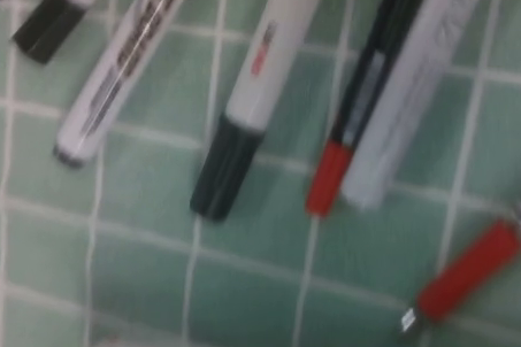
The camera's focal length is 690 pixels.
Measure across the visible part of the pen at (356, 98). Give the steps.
Real size ~ 1.1 cm
Opposite edges: (345, 94), (373, 106)
Size in pixels = sqrt((373 - 345)**2 + (106 - 94)**2) = 30 px
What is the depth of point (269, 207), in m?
0.262
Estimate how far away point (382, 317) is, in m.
0.254
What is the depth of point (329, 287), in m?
0.260
